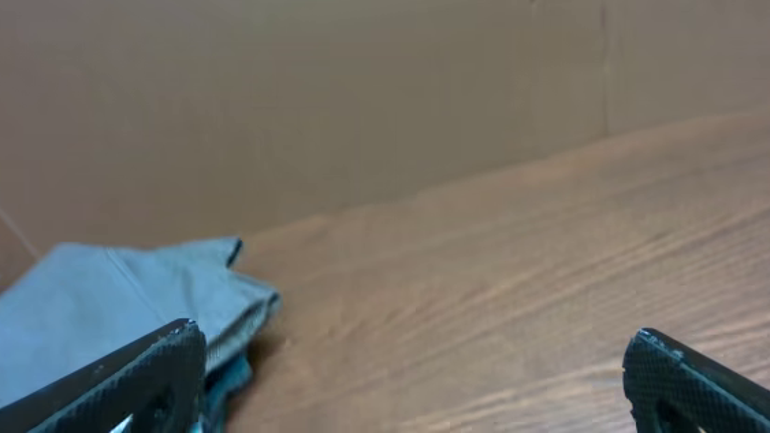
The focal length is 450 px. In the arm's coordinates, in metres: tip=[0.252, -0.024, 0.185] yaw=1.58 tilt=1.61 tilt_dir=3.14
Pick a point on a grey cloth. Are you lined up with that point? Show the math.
Grey cloth: pixel (99, 295)
Where the gripper would land if lowered straight down: below the picture
Offset right in the picture ≈ -0.272 m
Offset up in the picture ≈ 0.207 m
Picture right, in the arm's axes = (cos(yaw), sin(yaw)) = (cos(1.58), sin(1.58)) = (-0.009, 1.000)
Picture up, in the arm's axes = (-sin(yaw), cos(yaw)) = (-1.000, -0.009)
Move = offset right · picture right + offset up · picture up = -0.272 · (-0.009, 1.000) + 0.207 · (-1.000, -0.009) = (-0.205, -0.274) m
Goal = tip + move = (0.252, -0.024) + (-0.205, -0.274) = (0.047, -0.298) m
Length of the move = √((-0.205)² + (-0.274)²) = 0.342 m
Lined up (within 0.02 m)? 0.342 ≥ 0.02, so no
